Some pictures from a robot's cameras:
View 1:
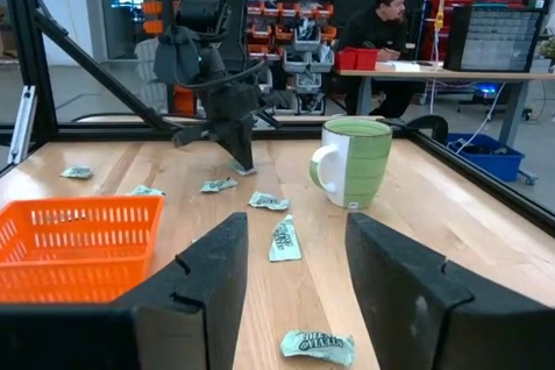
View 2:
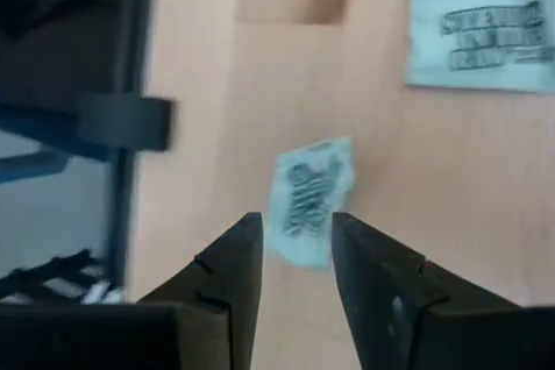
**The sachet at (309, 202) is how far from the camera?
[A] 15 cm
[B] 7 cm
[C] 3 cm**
A

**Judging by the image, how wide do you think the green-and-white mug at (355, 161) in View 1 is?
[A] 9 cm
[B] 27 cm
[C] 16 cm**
A

